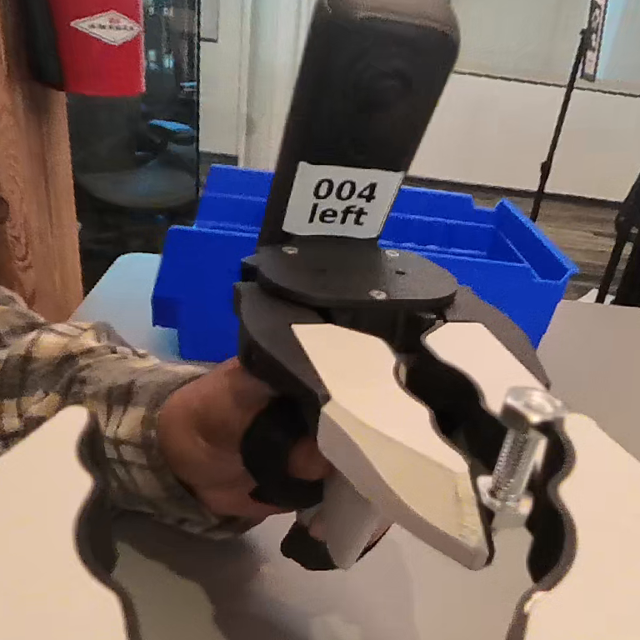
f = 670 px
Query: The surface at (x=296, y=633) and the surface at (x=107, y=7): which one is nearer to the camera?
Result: the surface at (x=296, y=633)
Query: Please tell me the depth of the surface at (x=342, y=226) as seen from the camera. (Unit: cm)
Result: about 26.7 cm
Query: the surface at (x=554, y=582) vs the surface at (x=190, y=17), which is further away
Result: the surface at (x=190, y=17)
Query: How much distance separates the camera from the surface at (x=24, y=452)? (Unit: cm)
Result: about 10.6 cm
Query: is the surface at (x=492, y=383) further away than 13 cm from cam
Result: yes
